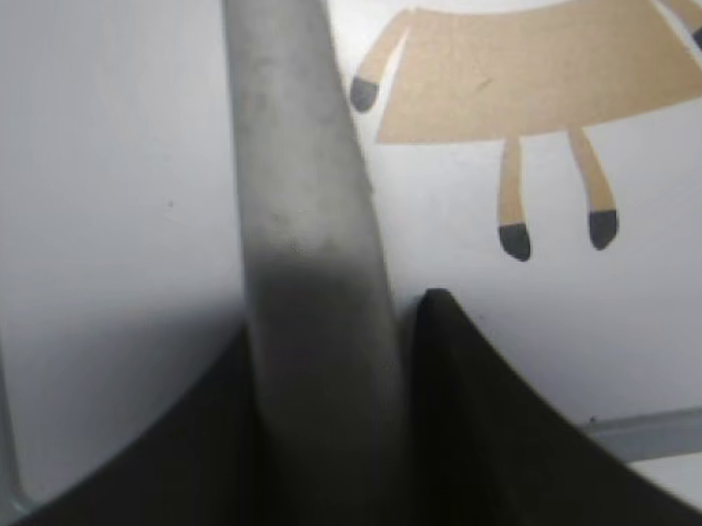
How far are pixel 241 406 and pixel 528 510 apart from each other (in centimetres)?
3.7

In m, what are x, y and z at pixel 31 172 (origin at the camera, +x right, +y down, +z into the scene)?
(-0.061, -0.017, 0.131)

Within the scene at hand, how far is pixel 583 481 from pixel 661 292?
2.66 inches

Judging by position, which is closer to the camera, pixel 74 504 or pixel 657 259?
pixel 74 504

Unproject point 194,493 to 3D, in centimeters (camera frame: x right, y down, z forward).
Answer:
(-1.5, 2.2, 6.8)

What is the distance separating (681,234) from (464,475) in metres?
0.069

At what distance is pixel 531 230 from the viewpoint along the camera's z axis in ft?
0.413

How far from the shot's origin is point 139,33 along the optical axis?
127 mm

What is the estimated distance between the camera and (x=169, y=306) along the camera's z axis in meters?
0.132

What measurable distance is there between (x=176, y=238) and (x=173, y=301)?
12 mm

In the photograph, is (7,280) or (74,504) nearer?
(74,504)

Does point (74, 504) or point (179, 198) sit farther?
point (179, 198)

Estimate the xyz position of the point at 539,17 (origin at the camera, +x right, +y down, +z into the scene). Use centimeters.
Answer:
(3.5, -4.5, 12.1)

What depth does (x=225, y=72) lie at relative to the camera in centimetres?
12.6

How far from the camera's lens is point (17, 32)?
129 millimetres

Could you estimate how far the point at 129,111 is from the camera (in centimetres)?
12.8

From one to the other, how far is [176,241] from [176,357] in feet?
0.073

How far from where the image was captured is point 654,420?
0.128 metres

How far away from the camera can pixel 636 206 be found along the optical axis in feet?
0.407

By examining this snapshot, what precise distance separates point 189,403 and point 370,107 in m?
0.065

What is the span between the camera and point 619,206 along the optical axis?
12.4cm
